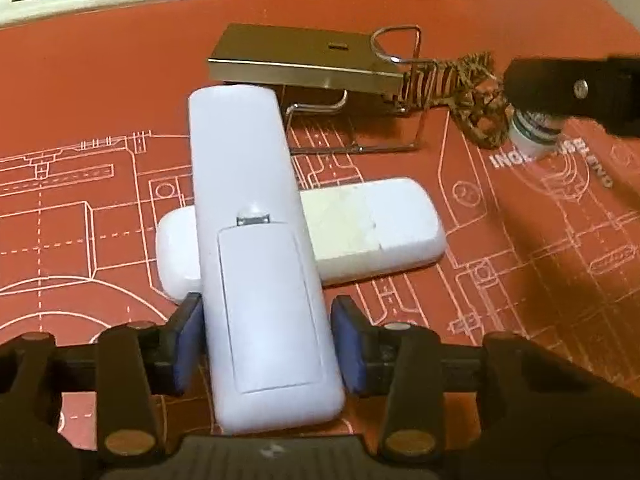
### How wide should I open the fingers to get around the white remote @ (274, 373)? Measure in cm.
3.6 cm

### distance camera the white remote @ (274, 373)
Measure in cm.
12.7 cm

